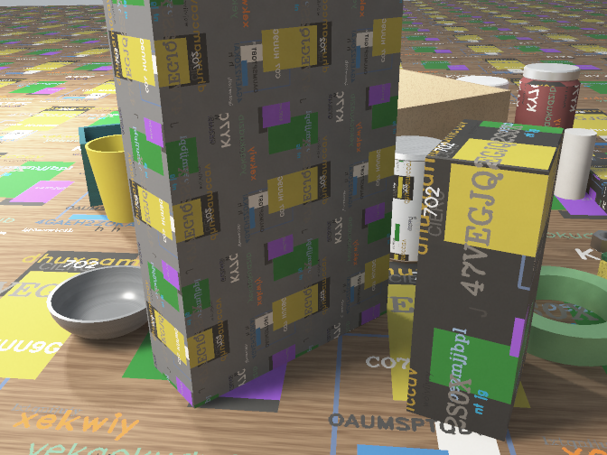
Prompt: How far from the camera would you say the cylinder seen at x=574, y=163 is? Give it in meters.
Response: 0.707 meters.

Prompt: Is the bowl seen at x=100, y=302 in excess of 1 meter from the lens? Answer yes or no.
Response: No.

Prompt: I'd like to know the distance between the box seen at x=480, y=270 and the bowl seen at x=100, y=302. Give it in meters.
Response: 0.327 meters.

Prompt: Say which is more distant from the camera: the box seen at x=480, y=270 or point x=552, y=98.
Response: Point x=552, y=98.

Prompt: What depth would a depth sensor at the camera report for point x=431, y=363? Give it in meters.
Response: 0.362 meters.

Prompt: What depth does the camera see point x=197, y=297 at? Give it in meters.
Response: 0.361 meters.

